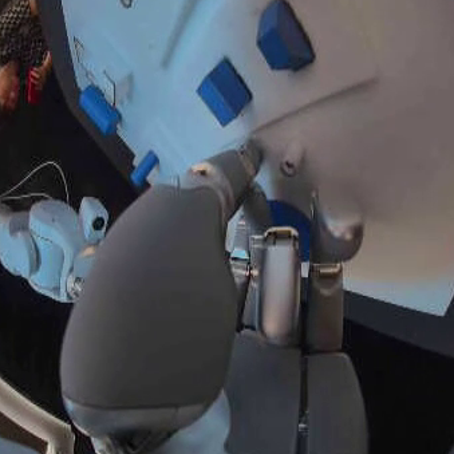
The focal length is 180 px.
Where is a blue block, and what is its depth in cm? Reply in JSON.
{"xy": [222, 90], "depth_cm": 7.2}
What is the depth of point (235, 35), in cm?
6.2
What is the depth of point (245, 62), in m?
0.068
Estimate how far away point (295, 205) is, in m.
0.122
